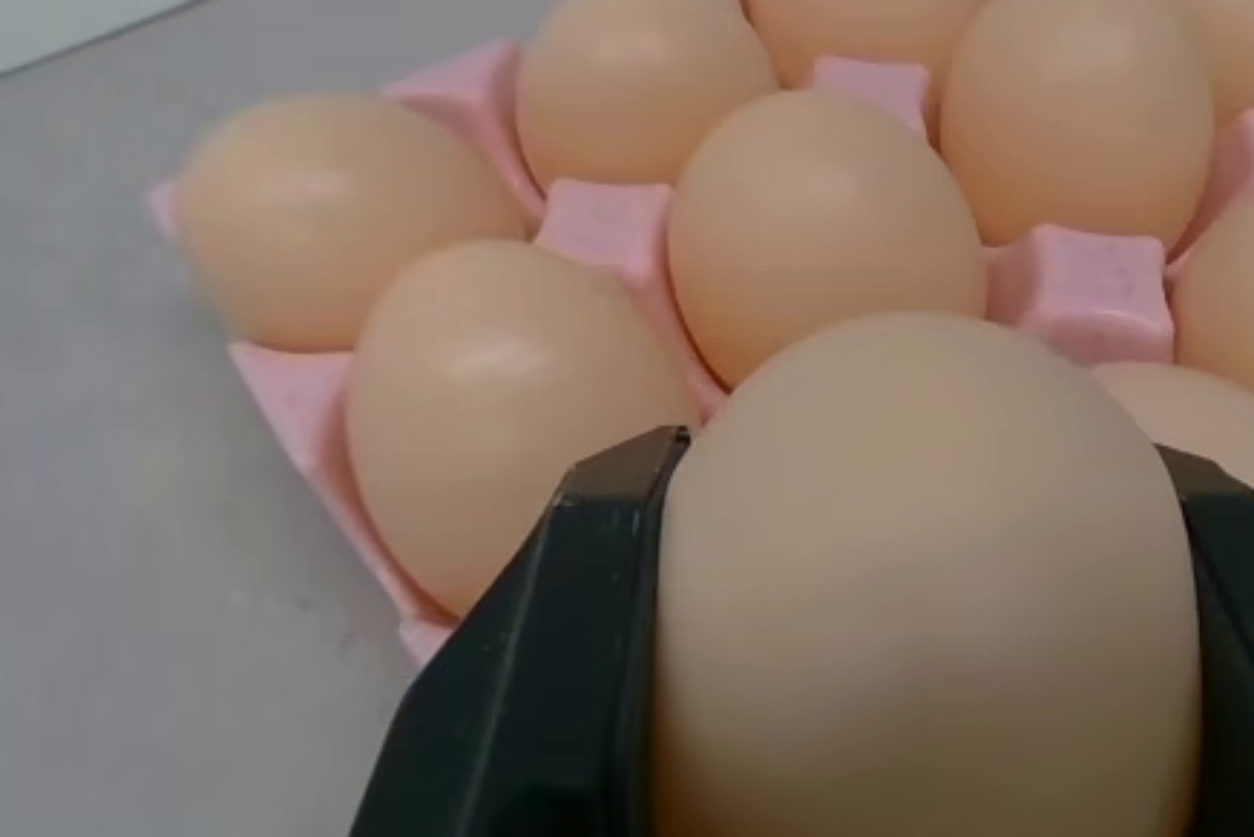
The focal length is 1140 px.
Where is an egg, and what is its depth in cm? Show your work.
Position in the image: (312, 199)
Endpoints: (202, 288), (447, 132)
Apparent size = √((447 − 202)² + (288 − 132)²) = 290 px
Actual size ≈ 3.6 cm
Distance from the camera = focal length × actual size / apparent size = 1140 × 3.6 / 290 = 14.2 cm
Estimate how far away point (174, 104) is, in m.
0.201
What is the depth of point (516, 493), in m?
0.113
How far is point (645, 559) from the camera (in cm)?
7.5
